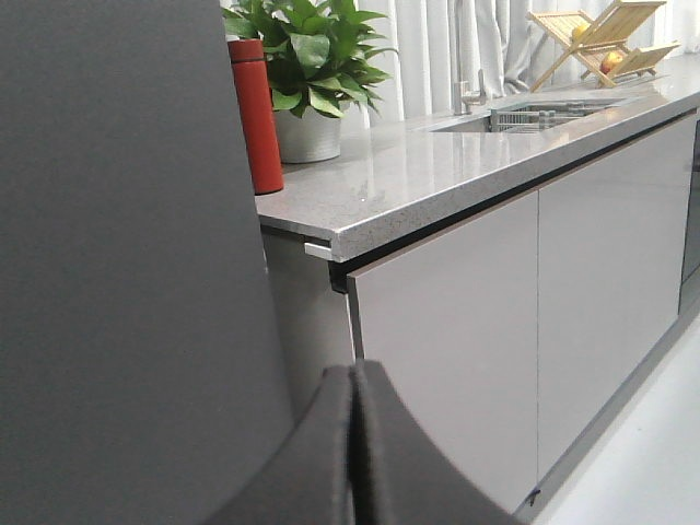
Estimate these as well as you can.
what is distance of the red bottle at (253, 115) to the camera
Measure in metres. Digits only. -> 0.825
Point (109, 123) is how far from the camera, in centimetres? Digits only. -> 44.9
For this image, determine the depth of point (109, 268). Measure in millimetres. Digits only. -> 471
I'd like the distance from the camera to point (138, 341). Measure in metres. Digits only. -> 0.504
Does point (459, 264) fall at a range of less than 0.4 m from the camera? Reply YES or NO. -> NO
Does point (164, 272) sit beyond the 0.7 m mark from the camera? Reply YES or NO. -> NO
